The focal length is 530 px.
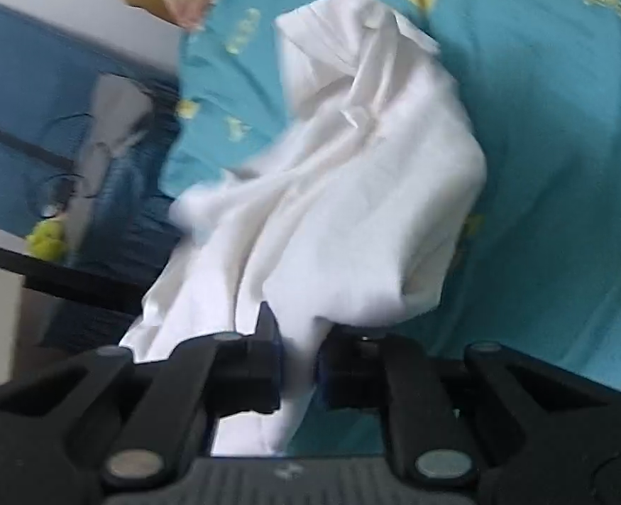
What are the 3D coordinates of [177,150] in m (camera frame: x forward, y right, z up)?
(0.781, -0.205, 0.154)

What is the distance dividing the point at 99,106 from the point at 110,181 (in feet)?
1.02

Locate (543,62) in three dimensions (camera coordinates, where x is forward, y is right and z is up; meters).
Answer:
(0.309, 0.156, 0.122)

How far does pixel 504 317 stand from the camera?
11.45 inches

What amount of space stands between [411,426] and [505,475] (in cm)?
1.6

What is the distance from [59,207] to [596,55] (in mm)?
1366

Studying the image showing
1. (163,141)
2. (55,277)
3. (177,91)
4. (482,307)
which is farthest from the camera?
(177,91)

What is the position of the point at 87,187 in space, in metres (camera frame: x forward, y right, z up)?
(1.195, -0.540, 0.148)

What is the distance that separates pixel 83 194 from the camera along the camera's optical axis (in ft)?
3.97

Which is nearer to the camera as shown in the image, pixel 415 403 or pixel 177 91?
pixel 415 403

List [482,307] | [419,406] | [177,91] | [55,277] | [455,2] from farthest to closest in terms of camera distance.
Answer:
[177,91]
[55,277]
[455,2]
[482,307]
[419,406]

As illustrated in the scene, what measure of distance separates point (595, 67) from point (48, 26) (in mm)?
1342

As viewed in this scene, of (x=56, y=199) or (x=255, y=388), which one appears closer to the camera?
(x=255, y=388)

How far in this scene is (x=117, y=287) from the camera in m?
1.00

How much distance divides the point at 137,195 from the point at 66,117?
0.43 meters

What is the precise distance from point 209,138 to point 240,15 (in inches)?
8.41

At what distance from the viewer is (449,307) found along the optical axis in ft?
1.04

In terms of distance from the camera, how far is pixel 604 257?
247mm

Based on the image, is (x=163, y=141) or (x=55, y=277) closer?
(x=55, y=277)

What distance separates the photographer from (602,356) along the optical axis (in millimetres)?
233

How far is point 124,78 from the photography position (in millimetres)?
1228

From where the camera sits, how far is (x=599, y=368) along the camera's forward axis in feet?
0.77

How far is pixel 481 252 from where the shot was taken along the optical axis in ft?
1.02
